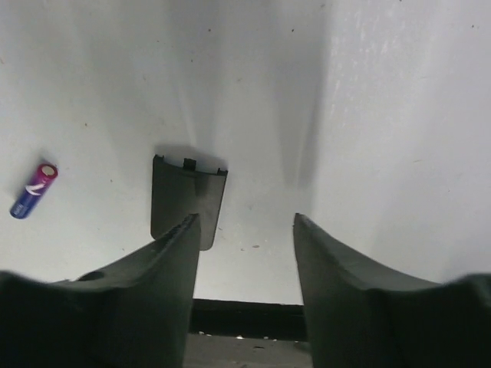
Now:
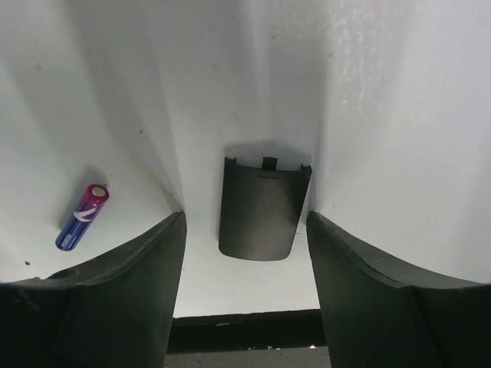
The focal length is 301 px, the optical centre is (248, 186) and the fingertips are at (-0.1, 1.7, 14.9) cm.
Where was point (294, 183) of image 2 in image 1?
[212, 184]
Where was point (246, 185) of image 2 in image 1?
[173, 181]
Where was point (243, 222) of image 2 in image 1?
[172, 213]
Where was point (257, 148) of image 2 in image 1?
[180, 150]
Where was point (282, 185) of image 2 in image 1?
[203, 184]
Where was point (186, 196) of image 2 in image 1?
[124, 184]
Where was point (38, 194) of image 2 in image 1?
out of view
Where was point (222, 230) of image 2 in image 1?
[154, 217]
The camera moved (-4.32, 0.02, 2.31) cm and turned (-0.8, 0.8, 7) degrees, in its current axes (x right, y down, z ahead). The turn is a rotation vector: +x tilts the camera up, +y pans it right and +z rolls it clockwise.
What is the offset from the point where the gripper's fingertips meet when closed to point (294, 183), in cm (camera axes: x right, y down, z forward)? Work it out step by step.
In image 1: (212, 184)
Lens distortion: small
With the camera's turn undone = (212, 184) rotated by (0.8, -0.8, -7) degrees = (208, 184)
Shift in x = 208 - 294 = -86 px
Pixels from centre = 208 - 248 = -40 px
Depth = (focal length * move right - pixels from centre * move ahead) / shift = (301 * (-4.32) - (-40) * 2.31) / (-86) = (-1300.32 - (-92.4)) / (-86) = -1207.92 / (-86) = 14.0 cm
Right of the camera = (x - centre x) * depth / focal length = (294 - 248) * 14.0 / 301 = 2.1 cm
Down from the camera = (y - centre y) * depth / focal length = (183 - 186) * 14.0 / 301 = -0.1 cm
From the fingertips = (right, down, depth) - fingertips = (2.1, -0.1, 14.0) - (-0.1, 1.7, 14.9) = (2.2, -1.8, -0.9) cm
If I closed now, would that point be between the fingertips? maybe
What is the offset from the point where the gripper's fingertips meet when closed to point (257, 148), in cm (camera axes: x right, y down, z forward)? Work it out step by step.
In image 1: (180, 150)
Lens distortion: small
With the camera's turn undone = (180, 150) rotated by (0.8, -0.8, -7) degrees = (171, 154)
Shift in x = 171 - 257 = -86 px
Pixels from centre = 171 - 248 = -77 px
Depth = (focal length * move right - pixels from centre * move ahead) / shift = (301 * (-4.32) - (-77) * 2.31) / (-86) = (-1300.32 - (-177.87)) / (-86) = -1122.45 / (-86) = 13.1 cm
Right of the camera = (x - centre x) * depth / focal length = (257 - 248) * 13.1 / 301 = 0.4 cm
Down from the camera = (y - centre y) * depth / focal length = (148 - 186) * 13.1 / 301 = -1.7 cm
From the fingertips = (right, down, depth) - fingertips = (0.4, -1.7, 13.1) - (-0.1, 1.7, 14.9) = (0.5, -3.4, -1.8) cm
If I closed now, would that point be between the fingertips? no
